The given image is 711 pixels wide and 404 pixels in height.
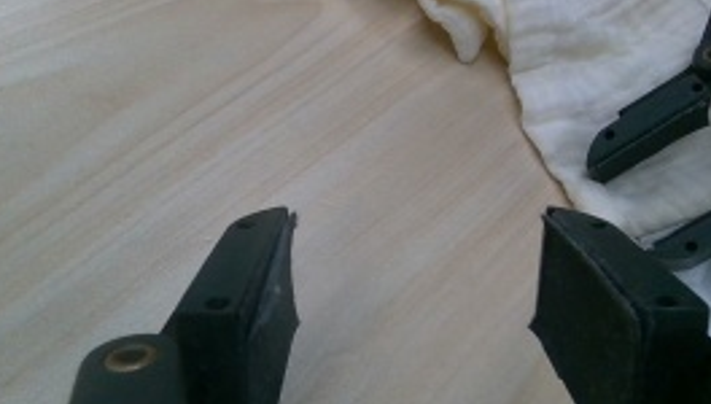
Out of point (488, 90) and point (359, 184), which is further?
point (488, 90)

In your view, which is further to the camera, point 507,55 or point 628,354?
point 507,55

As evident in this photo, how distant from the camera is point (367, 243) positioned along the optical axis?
6.37 inches

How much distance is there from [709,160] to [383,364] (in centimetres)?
12.5

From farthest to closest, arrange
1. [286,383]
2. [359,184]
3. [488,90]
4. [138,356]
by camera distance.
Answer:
[488,90] → [359,184] → [286,383] → [138,356]

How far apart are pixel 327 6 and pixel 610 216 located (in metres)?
0.121

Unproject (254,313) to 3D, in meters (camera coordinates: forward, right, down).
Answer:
(0.076, -0.013, 0.015)

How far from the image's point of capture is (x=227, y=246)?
0.091 metres

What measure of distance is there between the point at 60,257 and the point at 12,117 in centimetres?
4.5

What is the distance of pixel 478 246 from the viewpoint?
171 mm

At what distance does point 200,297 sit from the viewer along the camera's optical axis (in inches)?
2.98

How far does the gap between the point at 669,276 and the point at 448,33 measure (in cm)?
16.2

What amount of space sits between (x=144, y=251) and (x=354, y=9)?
120 mm

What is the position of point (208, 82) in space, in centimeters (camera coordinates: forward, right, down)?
(17.9, -4.5, -3.6)

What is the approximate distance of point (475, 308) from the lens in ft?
0.522

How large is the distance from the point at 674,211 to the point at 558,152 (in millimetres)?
40

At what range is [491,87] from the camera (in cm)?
21.0

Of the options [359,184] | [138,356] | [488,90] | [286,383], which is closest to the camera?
[138,356]

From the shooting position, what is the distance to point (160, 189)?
155mm

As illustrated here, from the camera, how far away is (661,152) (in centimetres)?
18.7

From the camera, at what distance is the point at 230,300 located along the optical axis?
74mm

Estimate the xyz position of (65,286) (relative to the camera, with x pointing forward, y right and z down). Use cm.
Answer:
(13.5, -6.7, 2.0)

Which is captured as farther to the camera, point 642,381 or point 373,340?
point 373,340
